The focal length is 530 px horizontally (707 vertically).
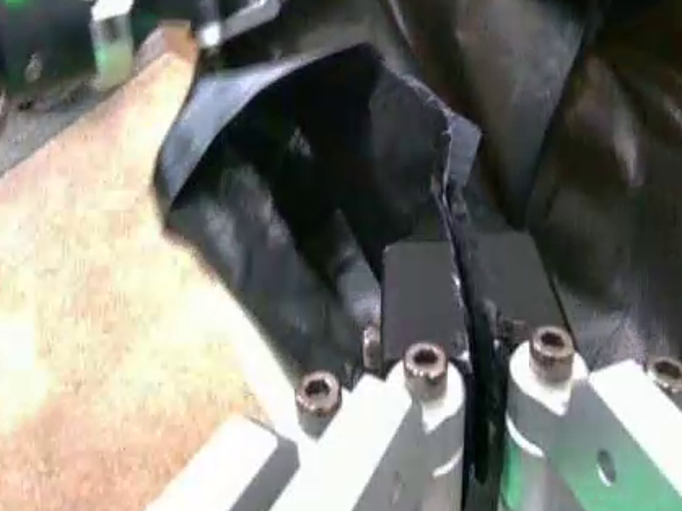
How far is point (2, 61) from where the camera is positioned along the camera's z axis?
0.181 meters

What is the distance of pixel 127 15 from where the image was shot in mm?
194

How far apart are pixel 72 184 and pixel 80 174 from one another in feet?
0.047

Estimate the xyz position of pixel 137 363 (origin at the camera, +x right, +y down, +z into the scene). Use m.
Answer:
(-0.217, 0.086, 0.594)

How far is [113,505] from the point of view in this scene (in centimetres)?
52.9

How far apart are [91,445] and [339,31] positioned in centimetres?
45.2

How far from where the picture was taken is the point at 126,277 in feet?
2.126

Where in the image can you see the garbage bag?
(642, 134)

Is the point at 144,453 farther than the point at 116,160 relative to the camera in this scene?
No

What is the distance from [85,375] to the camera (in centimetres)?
59.7

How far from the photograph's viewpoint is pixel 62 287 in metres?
0.652

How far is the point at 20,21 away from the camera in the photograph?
179 millimetres

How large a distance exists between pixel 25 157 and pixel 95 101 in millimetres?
106

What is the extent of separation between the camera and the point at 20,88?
0.617 ft

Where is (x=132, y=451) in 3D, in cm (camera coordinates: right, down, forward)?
(-20.4, 14.4, 55.0)

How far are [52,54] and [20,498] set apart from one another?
0.471 m

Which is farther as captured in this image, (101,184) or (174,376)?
(101,184)
